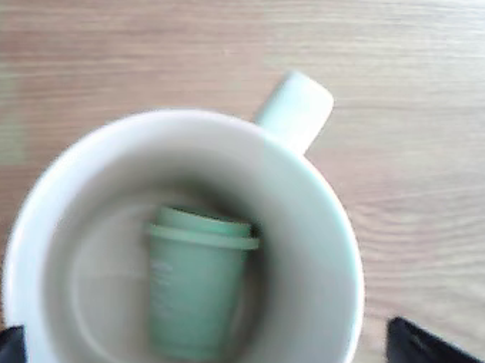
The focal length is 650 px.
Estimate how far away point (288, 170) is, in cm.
15.8
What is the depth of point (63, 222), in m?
0.182
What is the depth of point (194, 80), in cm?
24.0
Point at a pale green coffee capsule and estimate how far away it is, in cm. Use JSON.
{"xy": [200, 282], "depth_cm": 19.8}
